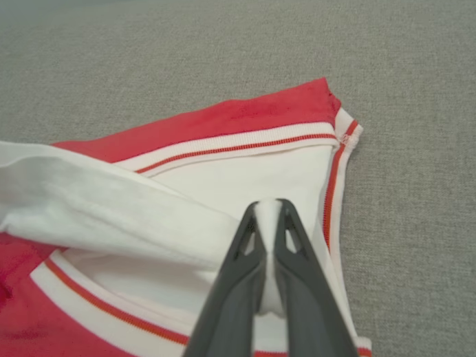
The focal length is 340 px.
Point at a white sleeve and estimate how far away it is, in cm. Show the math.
Pixel: (92, 211)
Edges: (86, 250), (105, 162)
Span in the image = sqrt((105 - 86)^2 + (250 - 162)^2) = 90 px
Actual span ≈ 3.8 cm
Depth = focal length * actual span / span in the image = 340 * 3.8 / 90 = 14.4 cm
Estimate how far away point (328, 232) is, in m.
0.151
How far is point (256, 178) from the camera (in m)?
0.165
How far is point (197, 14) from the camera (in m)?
0.317
